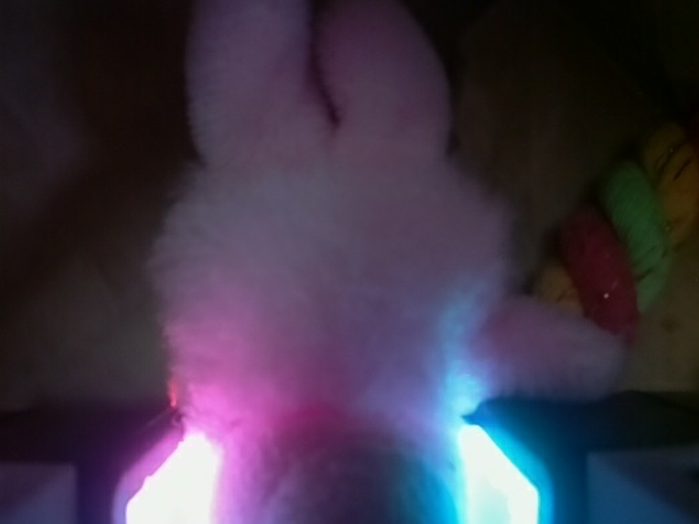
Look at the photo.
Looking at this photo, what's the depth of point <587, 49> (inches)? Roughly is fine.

Around 3 in.

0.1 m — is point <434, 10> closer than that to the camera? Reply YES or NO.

YES

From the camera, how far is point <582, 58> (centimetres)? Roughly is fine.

Looks like 8 cm.

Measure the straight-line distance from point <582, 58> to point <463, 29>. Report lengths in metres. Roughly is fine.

They're about 0.02 m apart.

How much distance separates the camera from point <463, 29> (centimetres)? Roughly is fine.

8 cm or so.

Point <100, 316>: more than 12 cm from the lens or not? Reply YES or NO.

NO

